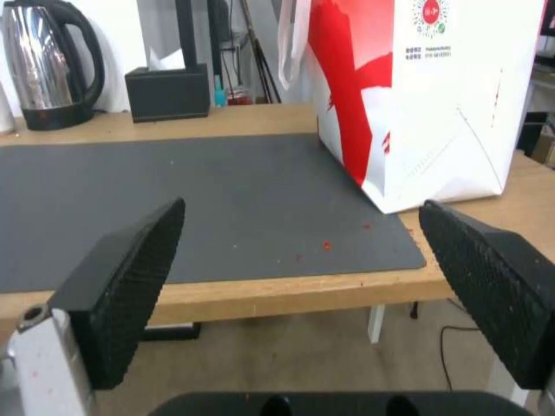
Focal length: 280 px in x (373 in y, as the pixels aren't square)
measured depth of the surface at (411, 29) (inches): 13.0
measured depth of the surface at (330, 366) (inches): 46.1
measured depth of the surface at (104, 108) (inches): 33.9
measured depth of the surface at (515, 95) (inches): 14.2
